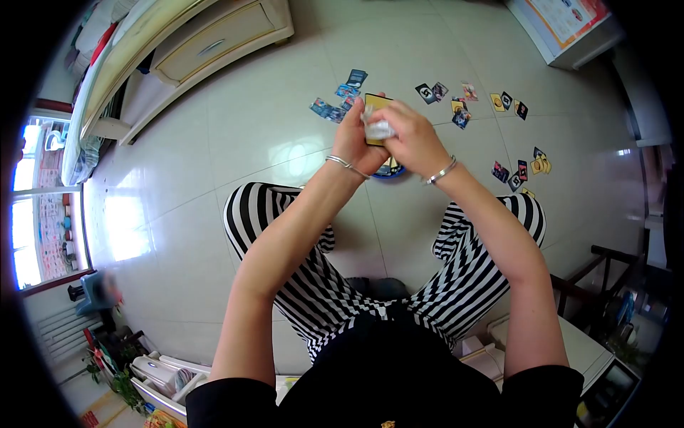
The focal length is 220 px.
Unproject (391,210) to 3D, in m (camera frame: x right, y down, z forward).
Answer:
(0.147, -0.031, 0.733)

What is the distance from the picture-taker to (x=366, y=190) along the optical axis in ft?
2.377

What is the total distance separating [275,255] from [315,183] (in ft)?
0.351

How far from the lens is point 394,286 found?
26.06 inches

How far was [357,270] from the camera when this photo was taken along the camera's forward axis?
757 mm

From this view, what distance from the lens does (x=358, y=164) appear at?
0.279 meters

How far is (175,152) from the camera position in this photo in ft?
2.516

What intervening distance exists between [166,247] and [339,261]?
0.922 metres

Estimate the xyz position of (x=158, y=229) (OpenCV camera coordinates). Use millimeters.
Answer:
(-996, 52, 824)

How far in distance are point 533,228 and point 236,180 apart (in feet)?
3.067

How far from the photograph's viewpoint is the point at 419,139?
0.240 m

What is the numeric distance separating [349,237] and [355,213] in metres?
0.083

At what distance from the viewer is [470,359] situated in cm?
54.1

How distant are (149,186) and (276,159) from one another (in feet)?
2.705

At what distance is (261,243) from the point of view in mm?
278

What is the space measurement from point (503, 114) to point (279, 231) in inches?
36.87

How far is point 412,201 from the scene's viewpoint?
0.720 m

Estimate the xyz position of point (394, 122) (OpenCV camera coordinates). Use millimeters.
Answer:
(57, -120, 247)
